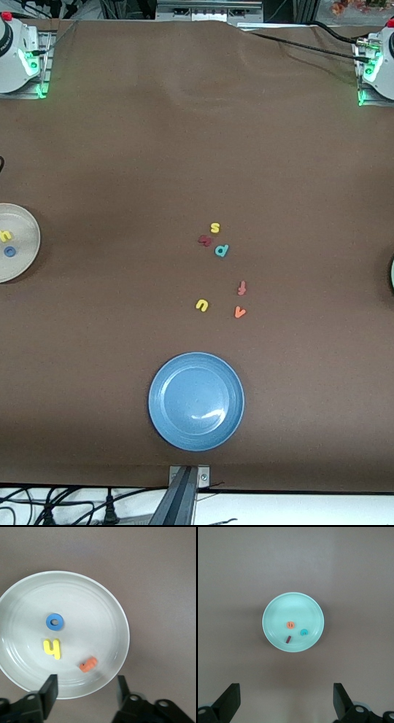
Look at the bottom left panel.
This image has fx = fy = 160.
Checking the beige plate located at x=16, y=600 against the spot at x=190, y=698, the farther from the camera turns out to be the spot at x=190, y=698.
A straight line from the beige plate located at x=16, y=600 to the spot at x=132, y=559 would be 6.9 inches long.
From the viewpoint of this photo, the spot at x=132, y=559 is 8.9 inches away.
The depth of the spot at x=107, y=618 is 9.5 inches.
